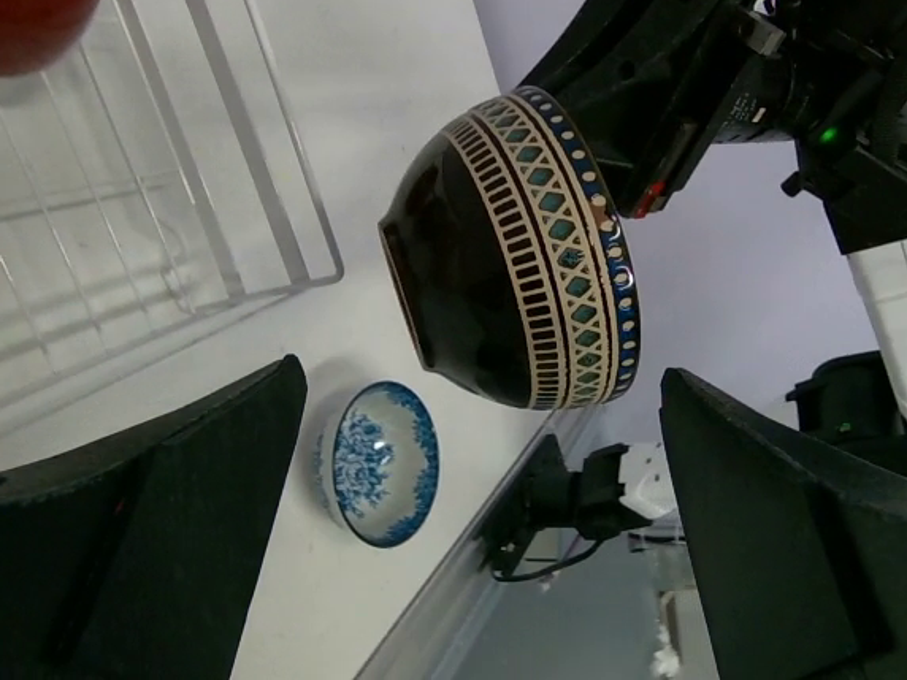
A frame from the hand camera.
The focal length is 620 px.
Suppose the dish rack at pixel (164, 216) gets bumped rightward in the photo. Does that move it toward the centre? Yes.
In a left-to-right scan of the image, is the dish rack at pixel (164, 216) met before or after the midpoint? Before.
